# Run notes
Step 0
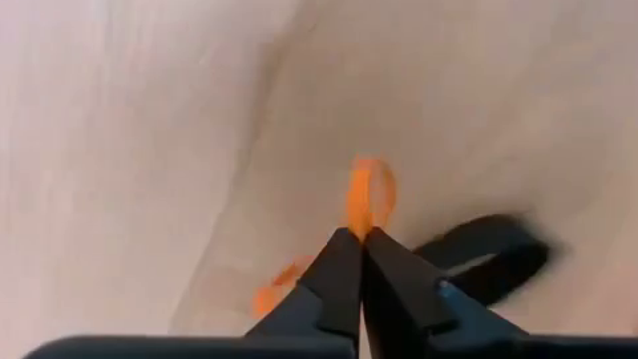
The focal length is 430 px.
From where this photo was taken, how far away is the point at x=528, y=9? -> About 125 millimetres
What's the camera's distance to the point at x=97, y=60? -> About 117 millimetres
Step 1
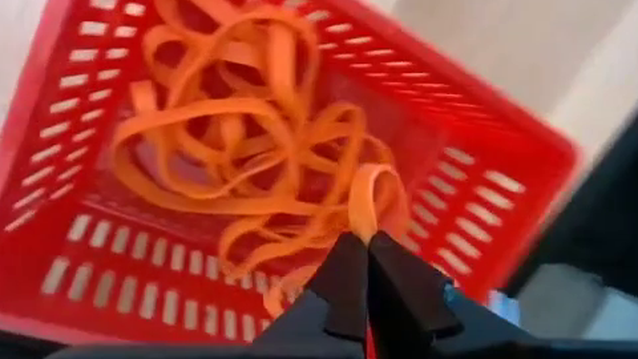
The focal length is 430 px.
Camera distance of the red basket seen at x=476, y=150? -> About 168 millimetres
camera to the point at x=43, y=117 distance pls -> About 100 millimetres
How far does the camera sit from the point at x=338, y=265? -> About 82 millimetres
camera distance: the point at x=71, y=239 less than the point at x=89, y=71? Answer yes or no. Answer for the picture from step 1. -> No
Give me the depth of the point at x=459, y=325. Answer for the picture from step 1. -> About 61 millimetres
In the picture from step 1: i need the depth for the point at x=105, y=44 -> About 116 millimetres
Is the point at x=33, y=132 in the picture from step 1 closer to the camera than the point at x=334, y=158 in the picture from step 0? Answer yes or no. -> Yes
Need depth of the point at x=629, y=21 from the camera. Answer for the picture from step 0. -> About 130 millimetres
